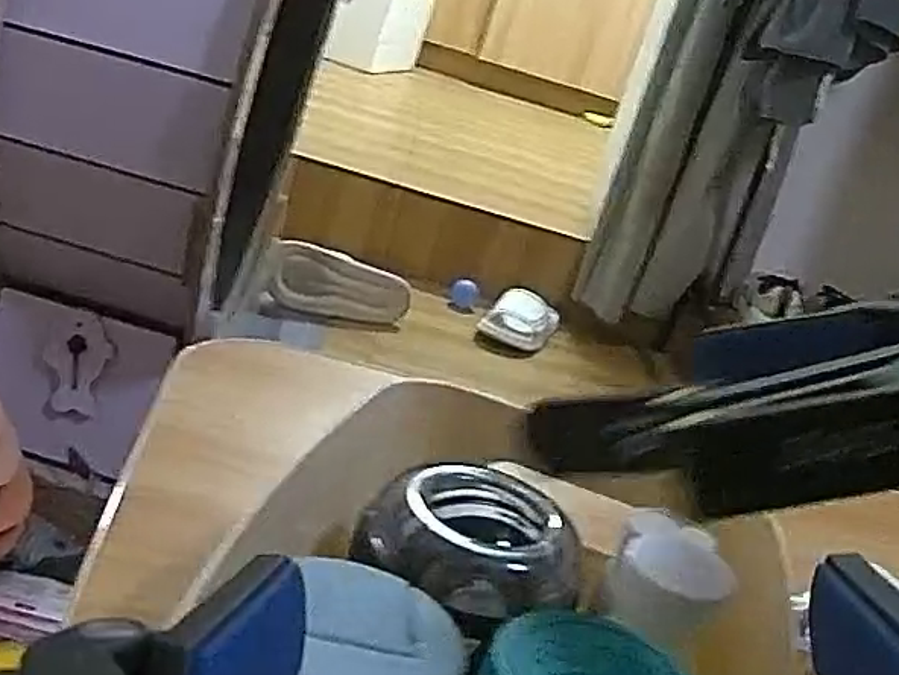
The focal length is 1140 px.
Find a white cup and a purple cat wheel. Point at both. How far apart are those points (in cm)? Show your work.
White cup: pixel (668, 572), depth ≈ 29.8 cm
Purple cat wheel: pixel (164, 22), depth ≈ 98.9 cm
Offset in the image plane ≈ 52.2 cm
Depth offset = 98.9 - 29.8 = 69.1 cm
Total distance = √(offset in the image plane² + depth offset²) = √(52.2² + 69.1²) = 86.6 cm
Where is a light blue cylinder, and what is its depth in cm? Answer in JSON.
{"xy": [369, 660], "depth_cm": 21.2}
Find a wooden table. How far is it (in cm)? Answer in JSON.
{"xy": [210, 417], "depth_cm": 44.1}
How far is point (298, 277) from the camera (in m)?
1.863
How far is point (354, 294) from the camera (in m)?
1.904
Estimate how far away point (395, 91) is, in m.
3.083
